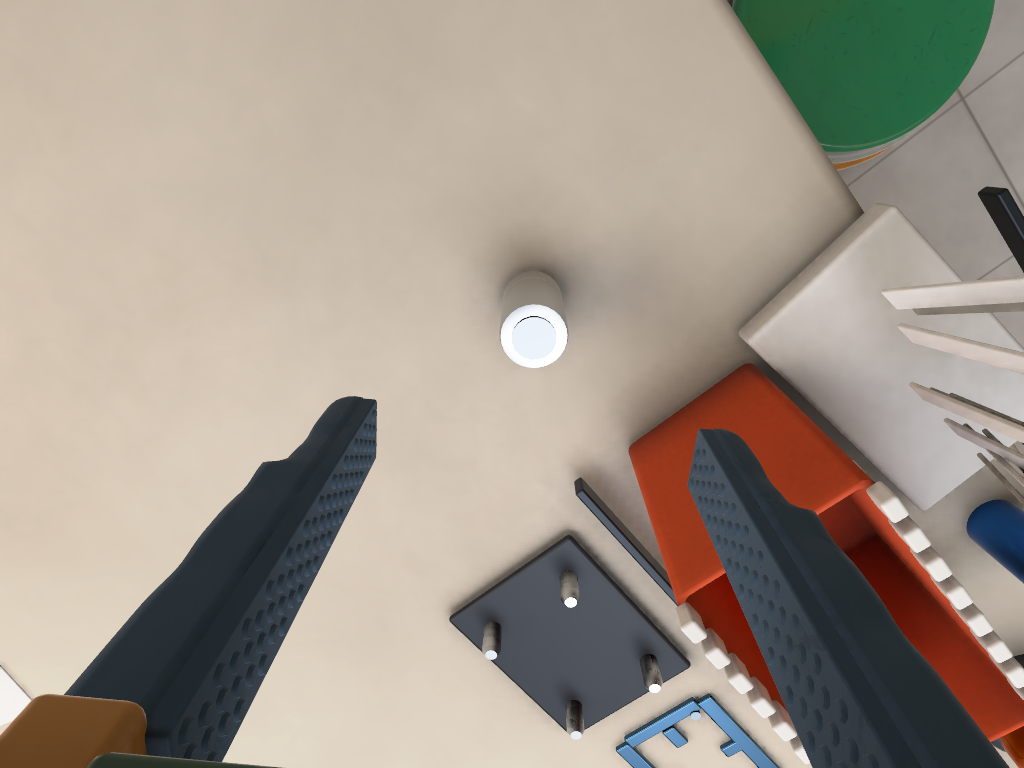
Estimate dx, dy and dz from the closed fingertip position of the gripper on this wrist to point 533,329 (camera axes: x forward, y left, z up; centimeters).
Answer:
(23.6, -0.8, 4.9)

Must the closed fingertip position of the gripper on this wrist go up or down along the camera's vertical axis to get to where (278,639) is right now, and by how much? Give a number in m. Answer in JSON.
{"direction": "down", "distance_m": 0.026}

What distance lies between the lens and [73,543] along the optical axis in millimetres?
575

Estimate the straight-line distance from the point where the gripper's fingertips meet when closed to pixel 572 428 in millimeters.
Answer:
361

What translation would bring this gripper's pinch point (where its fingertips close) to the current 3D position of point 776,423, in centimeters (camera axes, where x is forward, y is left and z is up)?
(24.3, -16.1, -1.0)

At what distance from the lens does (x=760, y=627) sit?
11.4 centimetres

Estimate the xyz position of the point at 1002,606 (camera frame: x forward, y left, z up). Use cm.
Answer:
(57.4, -43.3, -19.6)

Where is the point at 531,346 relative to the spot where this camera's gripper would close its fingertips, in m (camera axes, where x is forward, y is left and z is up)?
(0.240, -0.006, 0.039)

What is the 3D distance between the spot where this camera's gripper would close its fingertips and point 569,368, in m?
0.343

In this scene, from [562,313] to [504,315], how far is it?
3.7 cm

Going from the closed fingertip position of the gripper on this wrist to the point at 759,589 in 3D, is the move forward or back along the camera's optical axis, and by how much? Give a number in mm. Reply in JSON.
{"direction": "back", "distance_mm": 50}

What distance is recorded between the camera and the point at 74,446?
0.542 metres

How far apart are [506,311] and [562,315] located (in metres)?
0.036

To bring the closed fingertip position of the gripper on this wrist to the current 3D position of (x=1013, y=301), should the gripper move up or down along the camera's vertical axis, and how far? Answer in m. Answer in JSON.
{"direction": "up", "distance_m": 0.055}

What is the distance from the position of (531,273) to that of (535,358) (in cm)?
8.9

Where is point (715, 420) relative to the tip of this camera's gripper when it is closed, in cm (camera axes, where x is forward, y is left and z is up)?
(29.6, -13.9, -1.1)

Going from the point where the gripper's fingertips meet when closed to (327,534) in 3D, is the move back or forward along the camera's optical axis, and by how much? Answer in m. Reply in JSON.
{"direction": "back", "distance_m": 0.039}

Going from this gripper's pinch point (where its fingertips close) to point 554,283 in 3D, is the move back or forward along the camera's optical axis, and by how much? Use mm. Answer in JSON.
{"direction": "forward", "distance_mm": 304}

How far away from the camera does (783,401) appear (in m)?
0.425

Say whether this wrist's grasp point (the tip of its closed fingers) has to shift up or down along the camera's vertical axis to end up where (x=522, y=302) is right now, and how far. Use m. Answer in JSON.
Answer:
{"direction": "up", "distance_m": 0.066}
